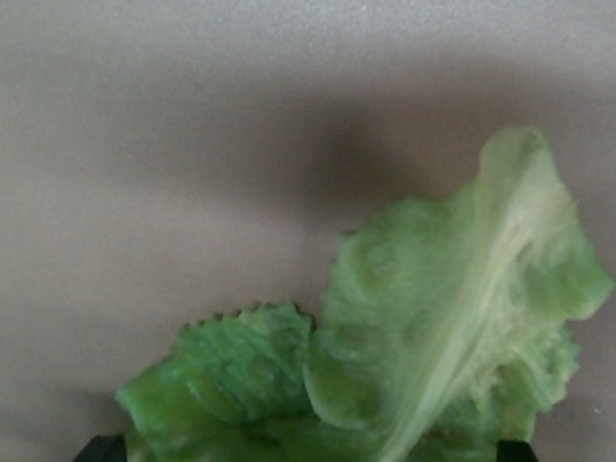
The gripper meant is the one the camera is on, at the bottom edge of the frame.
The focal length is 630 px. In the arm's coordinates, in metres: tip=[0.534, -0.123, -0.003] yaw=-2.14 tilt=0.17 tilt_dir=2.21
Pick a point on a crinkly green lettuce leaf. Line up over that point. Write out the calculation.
Crinkly green lettuce leaf: at (312, 459)
Going straight down, the gripper lands at: (316, 454)
Gap right in the picture ~ 0.001 m
Gap up in the picture ~ 0.011 m
Picture right, in the arm's axes = (cos(yaw), sin(yaw)) = (cos(-2.14), sin(-2.14)) = (-0.539, -0.842)
Picture up, in the arm's axes = (-sin(yaw), cos(yaw)) = (0.842, -0.539)
Move = gap right * picture right + gap up * picture up = 0.001 * (-0.539, -0.842) + 0.011 * (0.842, -0.539) = (0.009, -0.007) m
Goal = tip + move = (0.534, -0.123) + (0.009, -0.007) = (0.543, -0.130) m
Distance to move = sqrt(0.009**2 + (-0.007)**2) = 0.011 m
Lined up before moving (within 0.02 m)? 0.011 < 0.02, so yes
